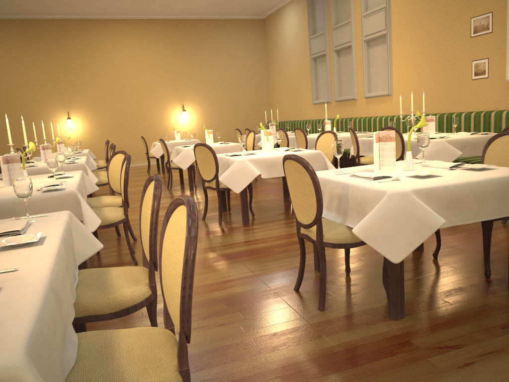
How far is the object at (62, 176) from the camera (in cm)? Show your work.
Opposite edges: (54, 177), (73, 175)
True size ≈ 17.8 cm
Size in pixels = √((73 - 54)² + (177 - 175)²) = 19 px
Focal length ≈ 440 px
Distance from the camera = focal length · true size / size in pixels = 440 · 17.8 / 19 = 412.2 cm
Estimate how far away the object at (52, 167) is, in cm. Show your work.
Opposite edges: (46, 158), (54, 181)
True size ≈ 20.9 cm
Size in pixels = √((54 - 46)² + (181 - 158)²) = 24 px
Distance from the camera = focal length · true size / size in pixels = 440 · 20.9 / 24 = 383.2 cm
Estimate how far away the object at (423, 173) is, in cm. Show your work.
Opposite edges: (408, 173), (442, 173)
True size ≈ 20.7 cm
Size in pixels = 442 - 408 = 34 px
Distance from the camera = focal length · true size / size in pixels = 440 · 20.7 / 34 = 267.9 cm
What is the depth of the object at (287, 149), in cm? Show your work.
Opposite edges: (275, 148), (297, 149)
True size ≈ 28.0 cm
Size in pixels = √((297 - 275)² + (149 - 148)²) = 22 px
Distance from the camera = focal length · true size / size in pixels = 440 · 28.0 / 22 = 560.0 cm
